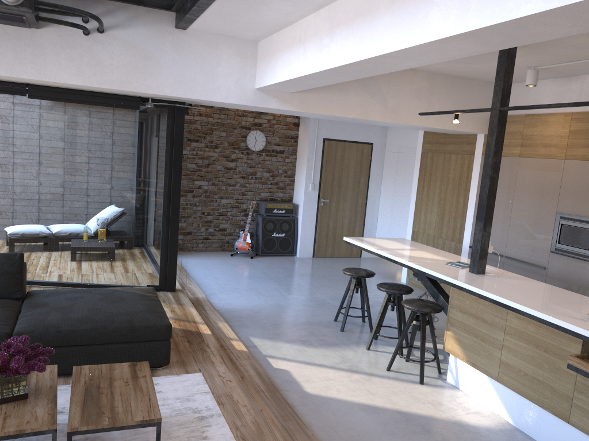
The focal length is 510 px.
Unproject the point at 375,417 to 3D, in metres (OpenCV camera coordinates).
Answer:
(0.58, 1.36, 3.65)

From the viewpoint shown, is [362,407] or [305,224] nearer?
[362,407]

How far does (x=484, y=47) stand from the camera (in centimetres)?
257

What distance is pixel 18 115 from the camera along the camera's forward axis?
521cm

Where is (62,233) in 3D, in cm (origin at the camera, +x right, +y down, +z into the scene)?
(-247, 5, 543)

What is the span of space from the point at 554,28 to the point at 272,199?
7210mm

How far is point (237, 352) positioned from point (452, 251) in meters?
3.66

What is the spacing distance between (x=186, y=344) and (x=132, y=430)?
1335 millimetres

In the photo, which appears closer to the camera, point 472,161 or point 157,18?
point 157,18

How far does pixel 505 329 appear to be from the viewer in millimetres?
3685

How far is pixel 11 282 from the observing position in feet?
12.5

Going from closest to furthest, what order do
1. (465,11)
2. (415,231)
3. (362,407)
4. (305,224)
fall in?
1. (465,11)
2. (362,407)
3. (415,231)
4. (305,224)

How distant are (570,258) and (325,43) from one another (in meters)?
3.43

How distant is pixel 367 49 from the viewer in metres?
3.09

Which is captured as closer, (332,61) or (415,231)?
(332,61)

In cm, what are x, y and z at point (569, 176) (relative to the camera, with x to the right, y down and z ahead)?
(281, -53, 522)

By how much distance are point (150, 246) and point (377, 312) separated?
2.77 m

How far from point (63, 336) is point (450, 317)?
9.66ft

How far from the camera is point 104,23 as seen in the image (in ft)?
14.6

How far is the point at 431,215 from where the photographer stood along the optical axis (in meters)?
7.25

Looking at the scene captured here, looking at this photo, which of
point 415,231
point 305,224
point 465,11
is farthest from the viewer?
point 305,224

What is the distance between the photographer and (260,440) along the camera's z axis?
2.88 m

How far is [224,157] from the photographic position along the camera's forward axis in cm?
872
